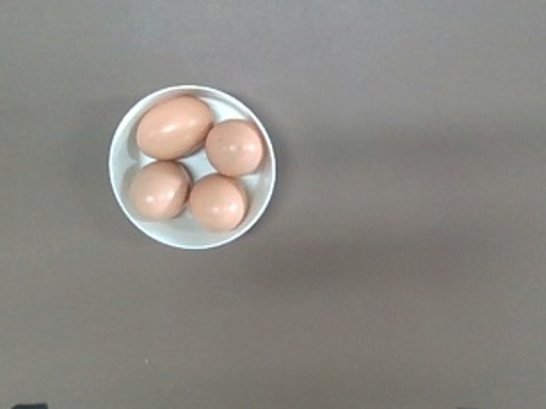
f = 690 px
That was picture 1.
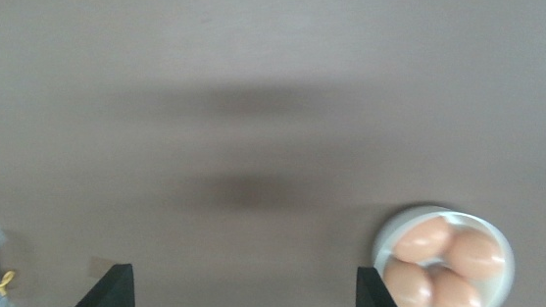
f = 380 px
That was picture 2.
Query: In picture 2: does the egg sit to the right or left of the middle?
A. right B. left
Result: A.
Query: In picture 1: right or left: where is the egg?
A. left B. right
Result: A.
